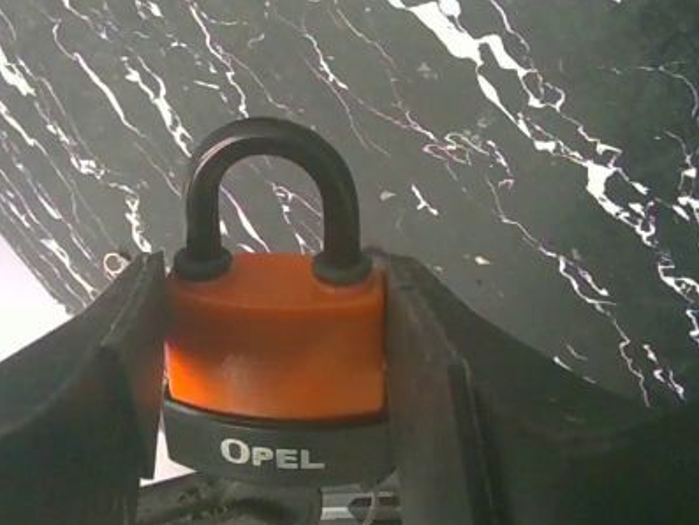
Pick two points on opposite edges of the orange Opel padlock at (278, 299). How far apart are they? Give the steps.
True span ~ 6.9 cm
Opposite edges: (278, 120), (278, 481)
Apparent span = 481 - 120 = 361 px
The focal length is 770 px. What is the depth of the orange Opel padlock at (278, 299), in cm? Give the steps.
Depth = focal length * true span / apparent span = 770 * 6.9 / 361 = 14.7 cm
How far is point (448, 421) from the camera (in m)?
0.090
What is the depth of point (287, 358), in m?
0.138
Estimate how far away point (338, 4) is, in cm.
29.8
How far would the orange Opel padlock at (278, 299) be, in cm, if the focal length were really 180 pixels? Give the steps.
Depth = focal length * true span / apparent span = 180 * 6.9 / 361 = 3.4 cm
